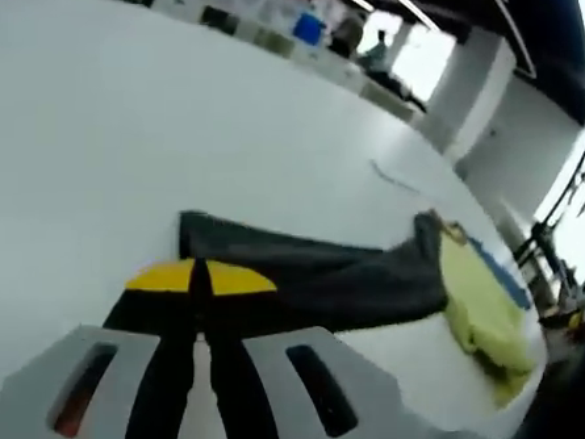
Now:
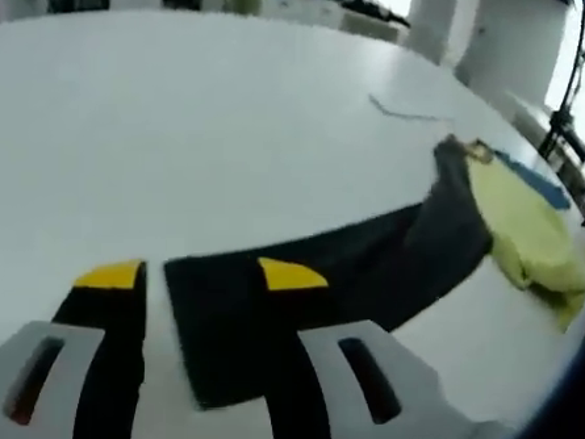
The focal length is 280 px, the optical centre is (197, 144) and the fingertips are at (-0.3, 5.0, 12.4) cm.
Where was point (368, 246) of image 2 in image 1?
[323, 261]
